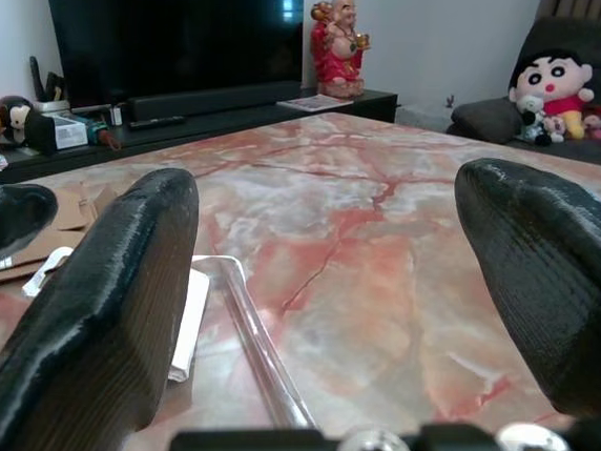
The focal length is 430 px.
[request] Which sits closer to the camera, the point at [543, 85] or the tray @ [258, 348], in this frame?
[reply] The tray @ [258, 348].
[request] How distant is the point at [543, 85] from the tray @ [258, 348]?
[reply] 72.1 inches.
[request] Where along the depth axis is the point at [399, 346], counting from the camera?
[reply] 10.7 inches.
